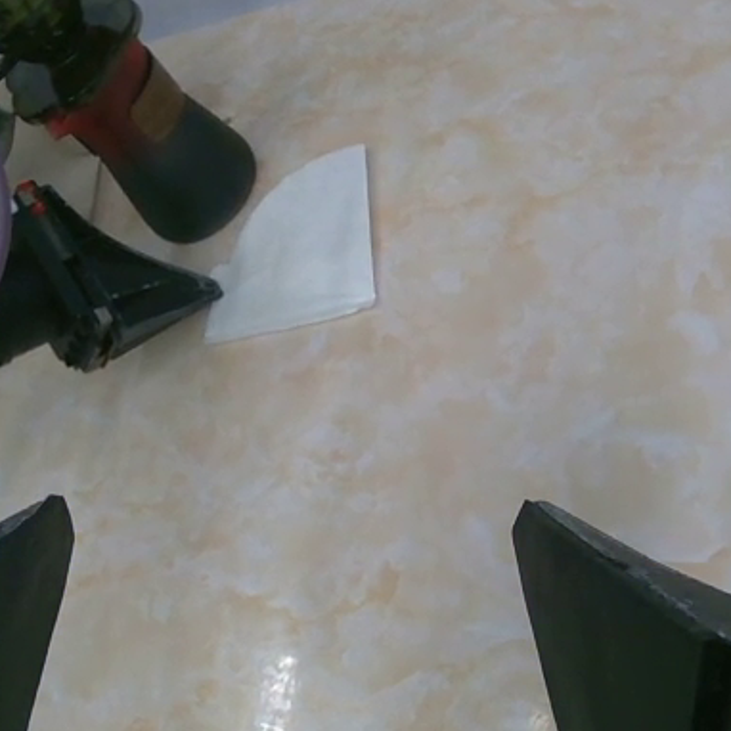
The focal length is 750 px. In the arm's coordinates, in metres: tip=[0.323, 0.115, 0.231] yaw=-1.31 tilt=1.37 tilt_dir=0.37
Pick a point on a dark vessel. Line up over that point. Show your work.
Dark vessel: pixel (169, 150)
Going straight down, the gripper lands at: (533, 668)
Error right in the image ≈ -0.163 m
Error up in the image ≈ 0.306 m
Image right, in the arm's axes = (cos(yaw), sin(yaw)) = (cos(-1.31), sin(-1.31)) = (0.258, -0.966)
Image up, in the arm's axes = (-sin(yaw), cos(yaw)) = (0.966, 0.258)
Move = error right × image right + error up × image up = -0.163 × (0.258, -0.966) + 0.306 × (0.966, 0.258) = (0.254, 0.236) m
Goal = tip + move = (0.323, 0.115) + (0.254, 0.236) = (0.577, 0.351) m
Length of the move = √(0.254² + 0.236²) = 0.347 m
Lined up to begin with (within 0.02 m)? 0.347 ≥ 0.02, so no
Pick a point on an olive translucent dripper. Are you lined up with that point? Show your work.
Olive translucent dripper: pixel (25, 4)
Going straight down, the gripper lands at: (533, 668)
Error right in the image ≈ -0.164 m
Error up in the image ≈ 0.300 m
Image right, in the arm's axes = (cos(yaw), sin(yaw)) = (cos(-1.31), sin(-1.31)) = (0.258, -0.966)
Image up, in the arm's axes = (-sin(yaw), cos(yaw)) = (0.966, 0.258)
Move = error right × image right + error up × image up = -0.164 × (0.258, -0.966) + 0.300 × (0.966, 0.258) = (0.247, 0.236) m
Goal = tip + move = (0.323, 0.115) + (0.247, 0.236) = (0.570, 0.351) m
Length of the move = √(0.247² + 0.236²) = 0.342 m
Lined up (within 0.02 m)? 0.342 ≥ 0.02, so no
